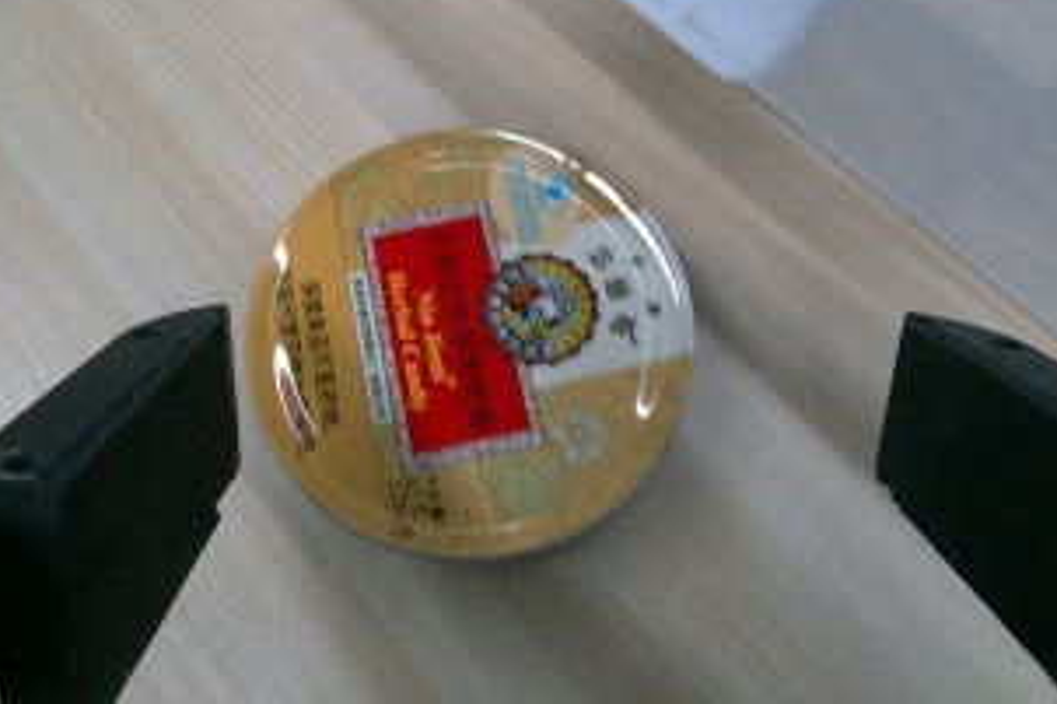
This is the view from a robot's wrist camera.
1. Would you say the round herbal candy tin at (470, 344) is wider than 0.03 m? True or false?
true
